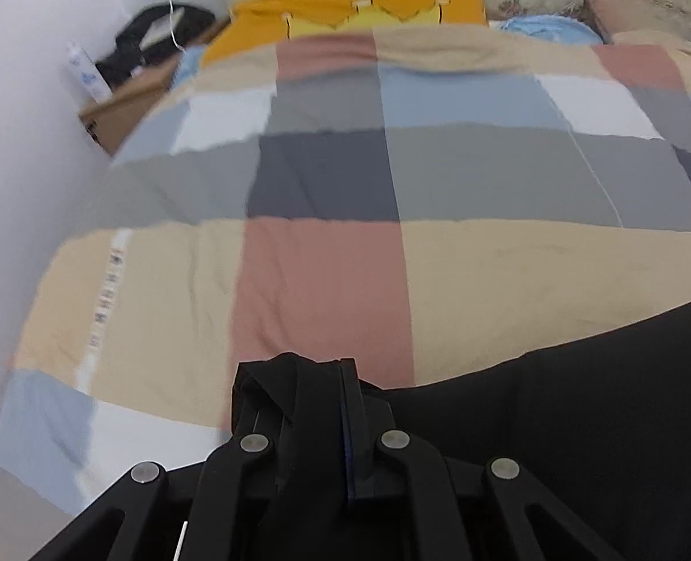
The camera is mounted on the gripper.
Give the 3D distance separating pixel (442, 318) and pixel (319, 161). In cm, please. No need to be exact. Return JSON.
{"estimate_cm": 25}

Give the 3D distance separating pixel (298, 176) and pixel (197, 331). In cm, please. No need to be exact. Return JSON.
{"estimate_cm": 22}

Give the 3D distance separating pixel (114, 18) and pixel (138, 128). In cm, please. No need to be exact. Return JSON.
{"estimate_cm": 77}

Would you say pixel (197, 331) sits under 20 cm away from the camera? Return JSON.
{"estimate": false}

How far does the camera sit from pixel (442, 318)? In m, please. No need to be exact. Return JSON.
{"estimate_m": 0.30}

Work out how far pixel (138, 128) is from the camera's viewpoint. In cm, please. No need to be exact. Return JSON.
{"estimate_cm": 60}

